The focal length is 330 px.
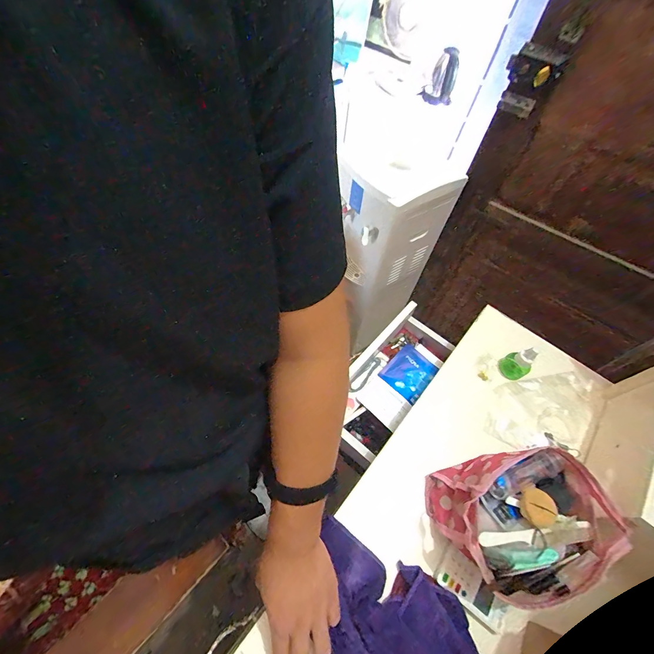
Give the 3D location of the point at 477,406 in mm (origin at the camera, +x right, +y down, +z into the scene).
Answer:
(260, 137, 566)

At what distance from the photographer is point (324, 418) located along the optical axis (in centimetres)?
29.6

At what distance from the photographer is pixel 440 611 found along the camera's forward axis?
1.275 ft

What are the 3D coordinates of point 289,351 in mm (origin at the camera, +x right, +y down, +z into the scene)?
(-29, 19, 258)

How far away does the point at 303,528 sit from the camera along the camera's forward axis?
0.334 meters

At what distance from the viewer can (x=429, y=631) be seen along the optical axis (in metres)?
0.376

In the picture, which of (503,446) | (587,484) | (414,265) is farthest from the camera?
(414,265)

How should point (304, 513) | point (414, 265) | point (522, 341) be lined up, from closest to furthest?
1. point (304, 513)
2. point (522, 341)
3. point (414, 265)

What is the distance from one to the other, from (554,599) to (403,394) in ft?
1.109

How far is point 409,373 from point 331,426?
15.31 inches

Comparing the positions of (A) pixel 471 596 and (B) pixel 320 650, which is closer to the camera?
(B) pixel 320 650

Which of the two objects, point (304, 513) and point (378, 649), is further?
point (378, 649)

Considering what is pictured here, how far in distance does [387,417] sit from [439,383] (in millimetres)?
122

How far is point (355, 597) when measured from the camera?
1.301 feet

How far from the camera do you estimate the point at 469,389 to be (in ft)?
1.937

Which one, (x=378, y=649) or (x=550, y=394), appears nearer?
(x=378, y=649)

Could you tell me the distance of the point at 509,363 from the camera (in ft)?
1.940

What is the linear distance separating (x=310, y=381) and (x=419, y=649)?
1.130ft

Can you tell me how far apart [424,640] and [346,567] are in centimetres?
10.8

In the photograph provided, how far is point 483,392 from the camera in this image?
1.886 feet

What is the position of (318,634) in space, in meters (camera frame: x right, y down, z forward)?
(-0.009, 0.329, 0.351)

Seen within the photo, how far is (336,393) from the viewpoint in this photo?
0.932ft

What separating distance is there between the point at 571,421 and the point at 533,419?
0.057m
